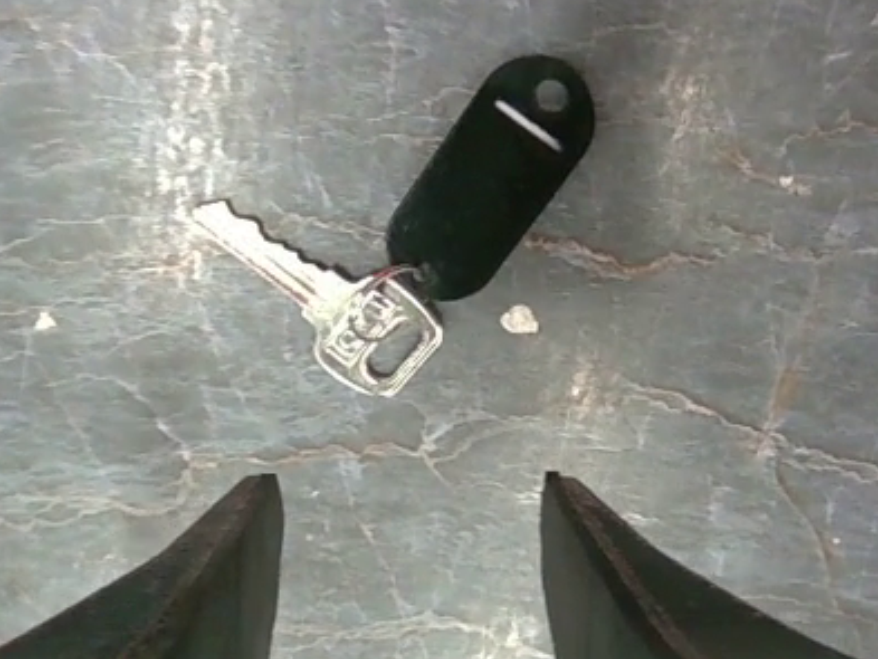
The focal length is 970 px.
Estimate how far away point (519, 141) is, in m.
0.171
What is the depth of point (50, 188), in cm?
18.8
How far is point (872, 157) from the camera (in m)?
0.169
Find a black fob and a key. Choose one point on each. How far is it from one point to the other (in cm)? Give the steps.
Black fob: at (508, 155), depth ≈ 17.2 cm
Key: at (365, 311), depth ≈ 19.2 cm
Gap in the image plane ≈ 3.8 cm
Depth gap = 19.2 - 17.2 = 2.0 cm
Distance = √(gap in the image plane² + depth gap²) = √(3.8² + 2.0²) = 4.3 cm
